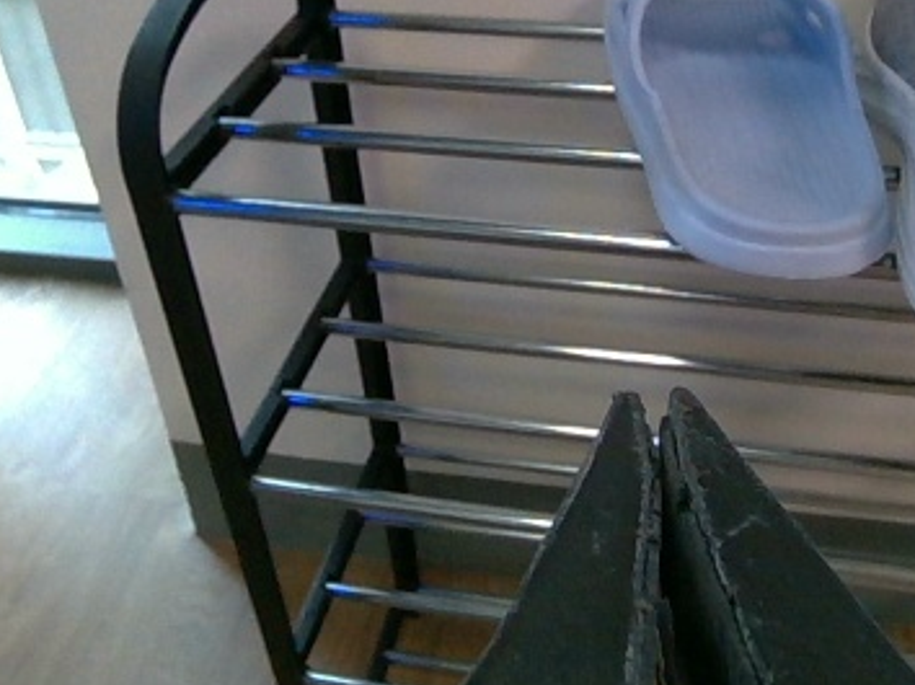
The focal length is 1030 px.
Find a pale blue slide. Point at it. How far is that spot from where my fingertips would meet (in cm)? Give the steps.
Where the fingertips would meet: pixel (652, 422), depth: about 10.0 cm
Pale blue slide: pixel (730, 55), depth: about 45.0 cm
Forward = object depth - fingertip depth = 45.0 - 10.0 = 35.0 cm
Right of the fingertips: about 6.1 cm
Down from the fingertips: about -8.2 cm
Straight-line distance = sqrt(forward^2 + right^2 + down^2) = sqrt(35.0^2 + 6.1^2 + (-8.2)^2) = 36.5 cm
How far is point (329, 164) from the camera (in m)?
0.569
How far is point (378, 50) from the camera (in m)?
0.559
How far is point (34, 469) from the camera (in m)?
0.964
